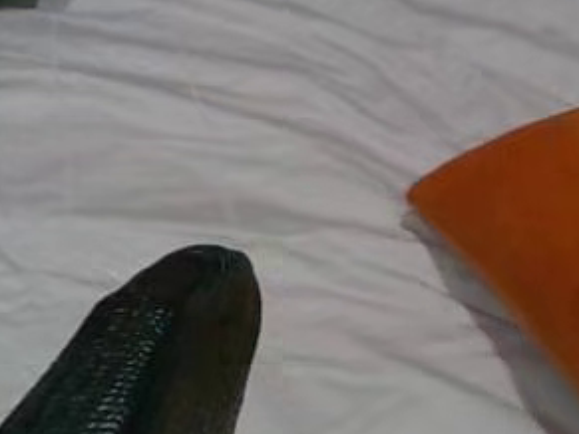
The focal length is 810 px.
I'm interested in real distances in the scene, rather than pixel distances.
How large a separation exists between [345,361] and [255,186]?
0.18m

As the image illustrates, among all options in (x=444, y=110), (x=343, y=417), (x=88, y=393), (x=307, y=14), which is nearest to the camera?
(x=88, y=393)

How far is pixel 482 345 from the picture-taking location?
1.470 ft

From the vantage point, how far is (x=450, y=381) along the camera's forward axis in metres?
0.43

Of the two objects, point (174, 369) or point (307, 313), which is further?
point (307, 313)

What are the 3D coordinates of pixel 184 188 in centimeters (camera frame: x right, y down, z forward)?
(-7.3, -2.1, 59.8)

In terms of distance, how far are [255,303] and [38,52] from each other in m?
0.71

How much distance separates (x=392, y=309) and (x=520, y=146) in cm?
12.6

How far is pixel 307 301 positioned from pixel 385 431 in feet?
0.35

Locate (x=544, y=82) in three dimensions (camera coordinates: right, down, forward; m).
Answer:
(0.213, -0.113, 0.651)

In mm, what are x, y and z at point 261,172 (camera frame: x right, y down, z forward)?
(-19, -33, 603)

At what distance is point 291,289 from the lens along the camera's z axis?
507mm

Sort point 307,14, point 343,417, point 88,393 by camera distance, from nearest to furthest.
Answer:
point 88,393
point 343,417
point 307,14

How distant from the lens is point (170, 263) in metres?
0.10

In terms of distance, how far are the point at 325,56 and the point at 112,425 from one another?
676mm

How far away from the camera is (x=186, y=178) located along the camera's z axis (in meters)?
0.61

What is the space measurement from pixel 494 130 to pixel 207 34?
0.981ft

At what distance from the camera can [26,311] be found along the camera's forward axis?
20.43 inches

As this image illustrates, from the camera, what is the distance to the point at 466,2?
0.76 metres

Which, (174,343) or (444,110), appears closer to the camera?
(174,343)

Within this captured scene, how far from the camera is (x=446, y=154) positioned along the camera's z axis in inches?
23.50

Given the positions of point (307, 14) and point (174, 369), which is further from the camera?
point (307, 14)

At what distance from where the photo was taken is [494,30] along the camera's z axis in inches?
28.33
